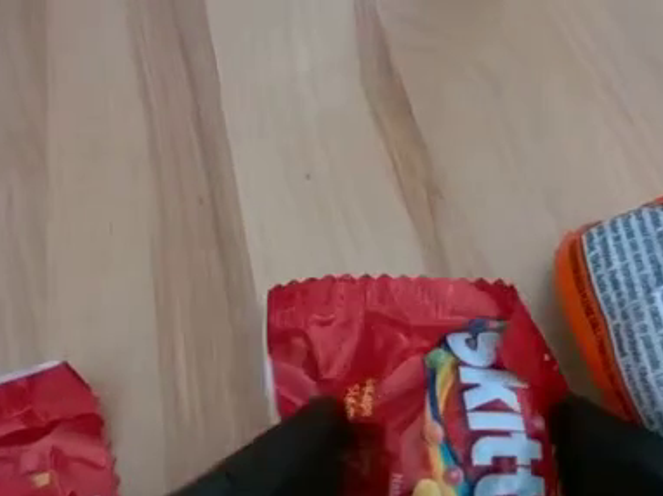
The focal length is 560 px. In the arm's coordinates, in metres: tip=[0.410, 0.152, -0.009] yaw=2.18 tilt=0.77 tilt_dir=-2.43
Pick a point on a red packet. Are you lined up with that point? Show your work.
Red packet: pixel (410, 349)
Spot straight below the gripper: (451, 410)
Offset right in the image ~ -0.007 m
Offset up in the image ~ 0.006 m
Image right, in the arm's axes = (cos(yaw), sin(yaw)) = (cos(2.18), sin(2.18)) = (-0.572, 0.820)
Image up, in the arm's axes = (-sin(yaw), cos(yaw)) = (-0.820, -0.572)
Move = offset right * image right + offset up * image up = -0.007 * (-0.572, 0.820) + 0.006 * (-0.820, -0.572) = (-0.001, -0.009) m
Target = tip + move = (0.410, 0.152) + (-0.001, -0.009) = (0.409, 0.143) m
Length of the move = sqrt((-0.001)**2 + (-0.009)**2) = 0.009 m
Lined up (within 0.02 m)? 0.009 < 0.02, so yes
